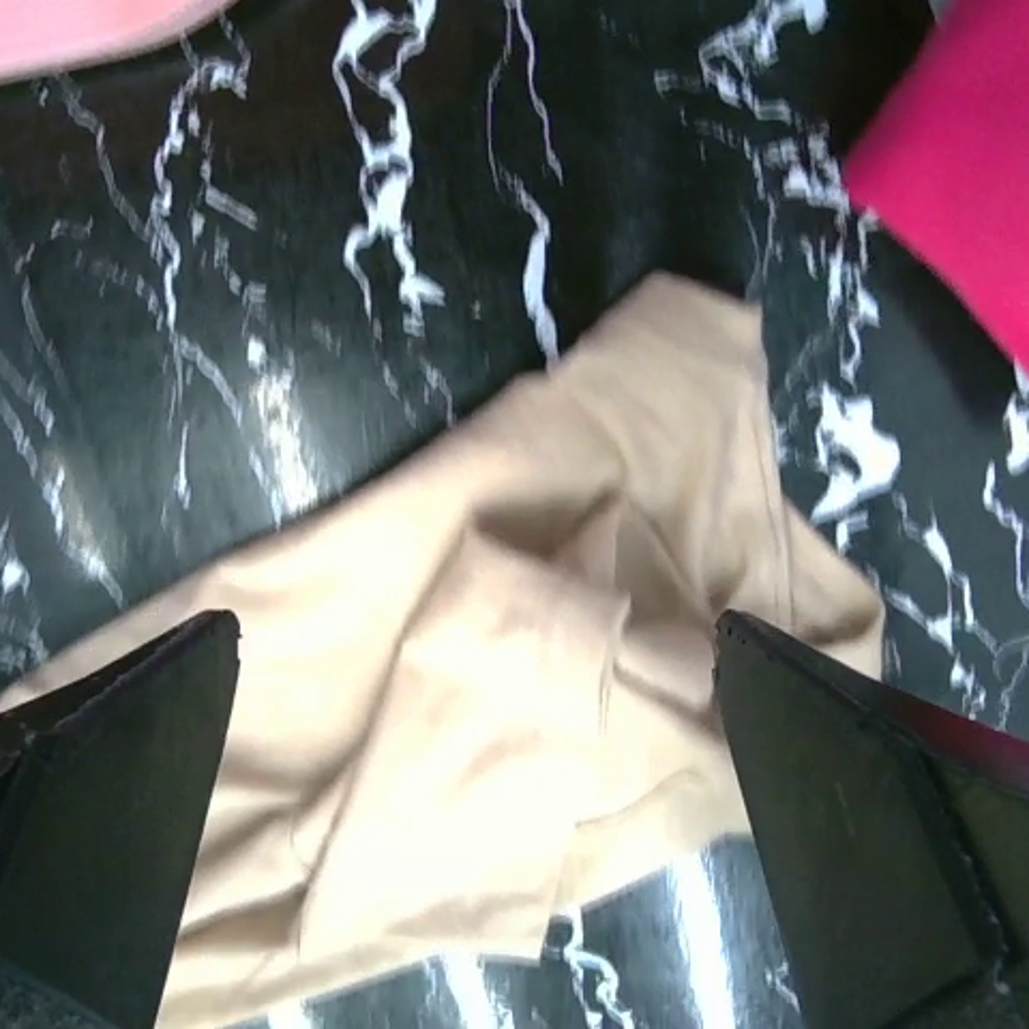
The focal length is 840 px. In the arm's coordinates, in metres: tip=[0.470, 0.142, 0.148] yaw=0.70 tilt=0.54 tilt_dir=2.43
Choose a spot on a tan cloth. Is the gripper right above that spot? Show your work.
Tan cloth: at (474, 729)
Where the gripper would land: (512, 447)
Gap right in the picture: about -0.012 m
Gap up in the picture: about -0.103 m
Picture right, in the arm's axes = (cos(yaw), sin(yaw)) = (cos(0.70), sin(0.70)) = (0.765, 0.644)
Picture up, in the arm's axes = (-sin(yaw), cos(yaw)) = (-0.644, 0.765)
Move = gap right * picture right + gap up * picture up = -0.012 * (0.765, 0.644) + (-0.103) * (-0.644, 0.765) = (0.057, -0.087) m
New position = tip + move = (0.470, 0.142) + (0.057, -0.087) = (0.527, 0.055) m
Distance to move = sqrt(0.057^2 + (-0.087)^2) = 0.104 m
Lined up (within 0.02 m)? 0.104 >= 0.02, so no
